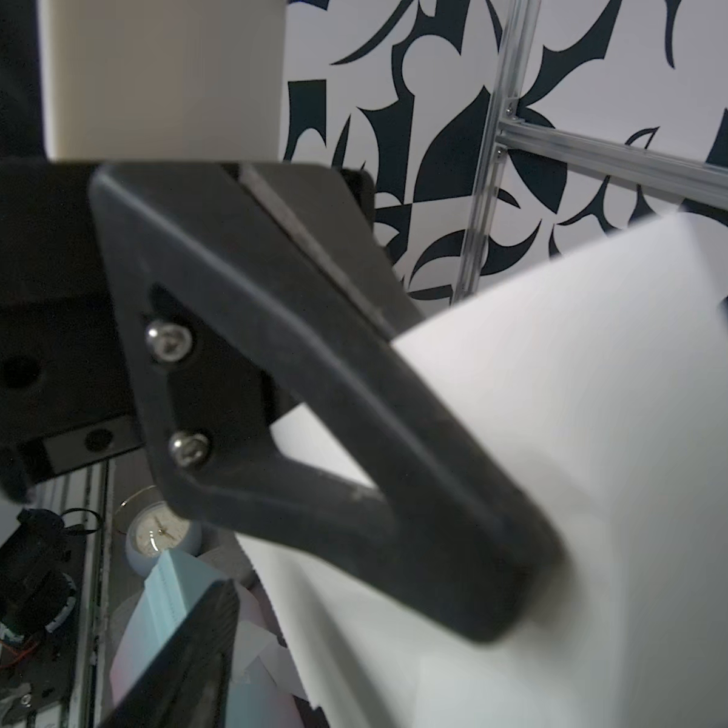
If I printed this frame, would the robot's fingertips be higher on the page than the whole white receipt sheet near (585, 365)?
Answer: no
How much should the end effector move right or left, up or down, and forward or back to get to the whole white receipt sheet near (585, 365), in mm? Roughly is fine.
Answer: right: 21 millimetres, up: 71 millimetres, back: 28 millimetres
